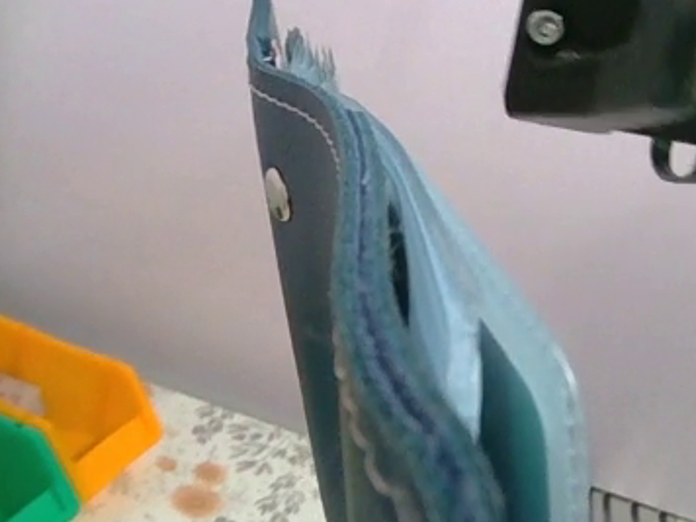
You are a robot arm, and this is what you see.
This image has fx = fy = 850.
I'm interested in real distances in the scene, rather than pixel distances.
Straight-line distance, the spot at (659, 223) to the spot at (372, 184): seventy-three centimetres.
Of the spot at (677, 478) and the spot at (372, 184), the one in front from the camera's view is the spot at (372, 184).
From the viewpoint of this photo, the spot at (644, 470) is eighty-three centimetres away.
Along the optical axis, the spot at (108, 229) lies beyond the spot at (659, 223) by fourteen centimetres.
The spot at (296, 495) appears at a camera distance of seventy-four centimetres.
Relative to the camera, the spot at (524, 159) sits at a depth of seventy-seven centimetres.
